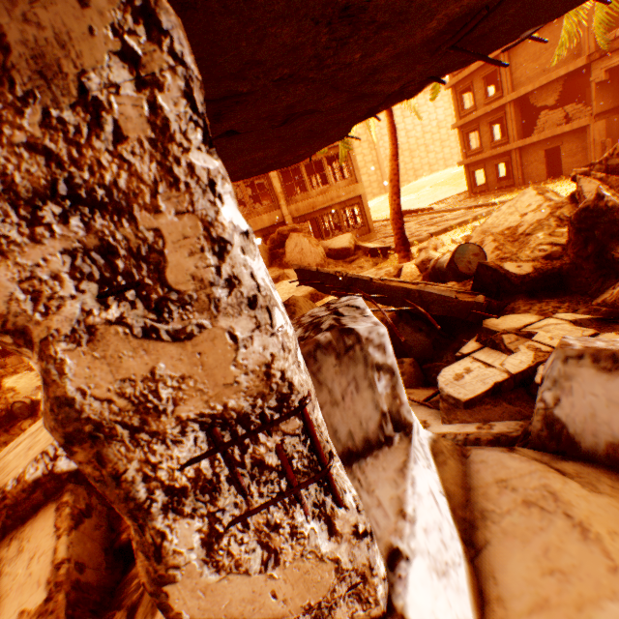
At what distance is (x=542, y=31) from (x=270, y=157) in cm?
2534

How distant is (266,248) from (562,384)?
12808 millimetres

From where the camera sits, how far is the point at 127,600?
6.82ft

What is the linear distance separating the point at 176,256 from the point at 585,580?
1.81 m

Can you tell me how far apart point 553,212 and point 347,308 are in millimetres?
6009

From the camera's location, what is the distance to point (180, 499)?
2.48 ft

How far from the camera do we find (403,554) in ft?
3.77

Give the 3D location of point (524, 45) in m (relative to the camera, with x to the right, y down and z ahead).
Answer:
(13.75, -16.84, 19.78)

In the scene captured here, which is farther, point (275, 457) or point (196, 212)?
point (275, 457)

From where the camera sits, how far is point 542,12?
227 centimetres

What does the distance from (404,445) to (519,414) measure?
1.46 metres

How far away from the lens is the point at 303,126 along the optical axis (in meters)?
3.19

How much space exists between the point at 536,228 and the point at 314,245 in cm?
810

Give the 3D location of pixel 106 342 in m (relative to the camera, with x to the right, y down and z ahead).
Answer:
(-0.41, 0.07, 0.63)

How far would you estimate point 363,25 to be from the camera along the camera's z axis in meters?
1.61

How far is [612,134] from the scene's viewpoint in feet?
60.7

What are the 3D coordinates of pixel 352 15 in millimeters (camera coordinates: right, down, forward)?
(210, -1431, 1509)

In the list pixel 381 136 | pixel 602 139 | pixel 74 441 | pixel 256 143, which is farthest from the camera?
pixel 381 136

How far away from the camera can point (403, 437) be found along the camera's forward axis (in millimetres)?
1588

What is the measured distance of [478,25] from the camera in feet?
7.11

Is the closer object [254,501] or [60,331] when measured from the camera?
[60,331]

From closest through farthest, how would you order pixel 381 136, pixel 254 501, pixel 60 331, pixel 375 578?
pixel 60 331 → pixel 254 501 → pixel 375 578 → pixel 381 136

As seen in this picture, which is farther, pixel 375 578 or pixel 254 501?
pixel 375 578
